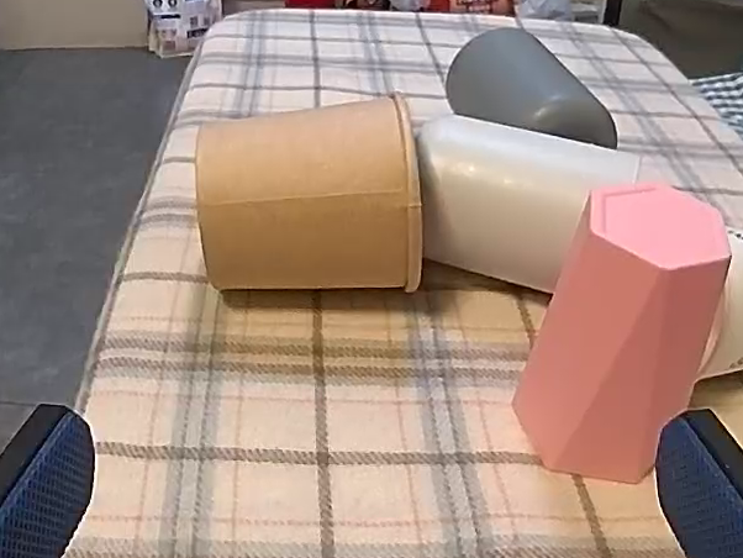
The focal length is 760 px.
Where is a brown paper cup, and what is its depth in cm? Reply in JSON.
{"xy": [309, 200], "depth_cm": 29.2}
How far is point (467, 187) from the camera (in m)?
0.316
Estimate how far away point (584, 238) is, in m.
0.232
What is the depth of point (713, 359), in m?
0.264
